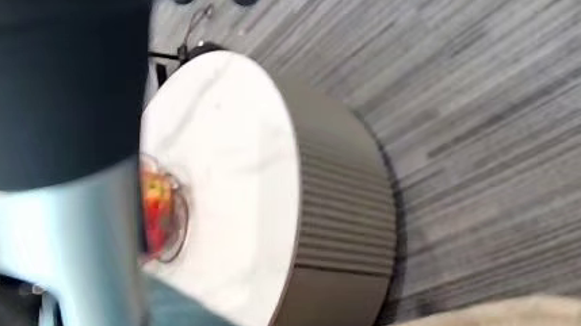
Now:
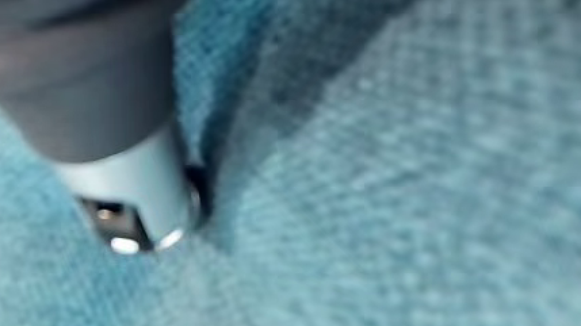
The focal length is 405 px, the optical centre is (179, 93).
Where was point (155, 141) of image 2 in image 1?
moved
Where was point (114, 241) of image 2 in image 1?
on the gripper
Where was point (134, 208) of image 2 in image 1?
on the gripper
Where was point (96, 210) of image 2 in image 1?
on the gripper
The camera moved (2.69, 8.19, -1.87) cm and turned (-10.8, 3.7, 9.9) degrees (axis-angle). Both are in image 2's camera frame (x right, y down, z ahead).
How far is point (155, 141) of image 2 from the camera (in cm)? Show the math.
Match in image 1: it moved, so can't triangulate
Depth by eye ≈ 8.2 cm
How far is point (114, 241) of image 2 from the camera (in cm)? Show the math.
Match in image 1: it moves with the camera, so can't triangulate
Depth by eye ≈ 9.1 cm
